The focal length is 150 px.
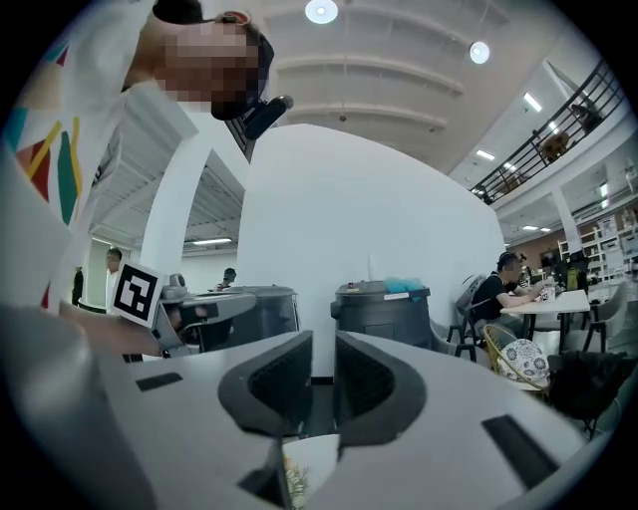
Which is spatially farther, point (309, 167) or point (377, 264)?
point (309, 167)

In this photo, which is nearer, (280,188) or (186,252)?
(280,188)

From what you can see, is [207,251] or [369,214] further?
[207,251]

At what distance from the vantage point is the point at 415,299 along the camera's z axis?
2.297 feet

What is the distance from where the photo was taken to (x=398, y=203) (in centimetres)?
164.6

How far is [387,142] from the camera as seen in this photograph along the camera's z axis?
425.4cm

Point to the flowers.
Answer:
(294, 481)

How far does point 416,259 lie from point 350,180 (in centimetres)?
120.5

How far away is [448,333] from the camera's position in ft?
3.35

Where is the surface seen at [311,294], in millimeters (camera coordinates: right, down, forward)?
(-88, 378, 1455)

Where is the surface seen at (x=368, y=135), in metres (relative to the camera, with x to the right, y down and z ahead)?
(1.603, -4.033, 4.149)

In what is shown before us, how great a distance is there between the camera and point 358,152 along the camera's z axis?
1.84 m

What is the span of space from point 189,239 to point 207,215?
126.2 cm

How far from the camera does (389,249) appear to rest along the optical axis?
5.006ft

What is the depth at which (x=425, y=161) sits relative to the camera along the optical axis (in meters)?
4.38

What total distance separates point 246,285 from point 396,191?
2.08 metres

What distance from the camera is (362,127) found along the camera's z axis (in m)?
3.95

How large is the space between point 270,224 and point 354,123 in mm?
4830
